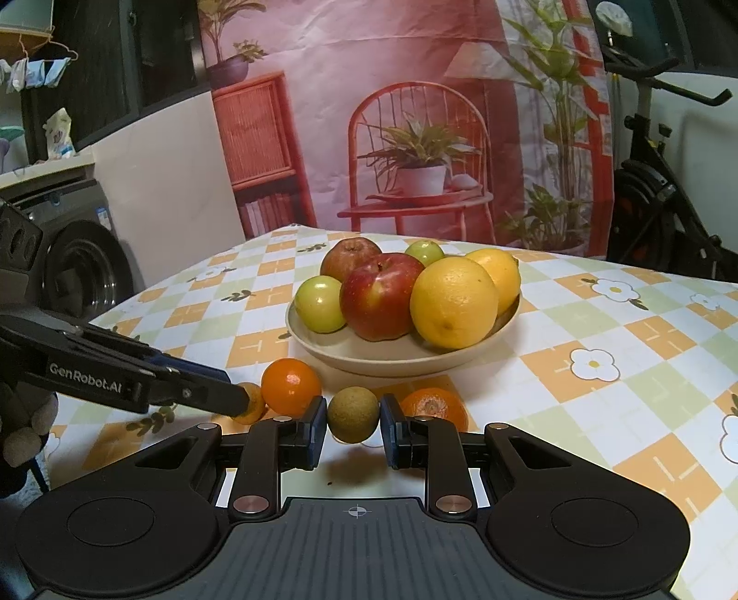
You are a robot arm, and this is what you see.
distance camera the point at (308, 444)
Answer in centimeters. Leave out the unit.
9.4

Compute the norm of the vector from the point at (227, 102) to the point at (322, 486). Answer in centimeters. Leave out the unit.
95.2

Tell me how far into the scene the point at (186, 338) sits, measured from the camera. Answer in centimeters. Leave out the unit.
33.7

Camera distance of the point at (373, 450) (centimeters)? Leave out the unit.
17.8

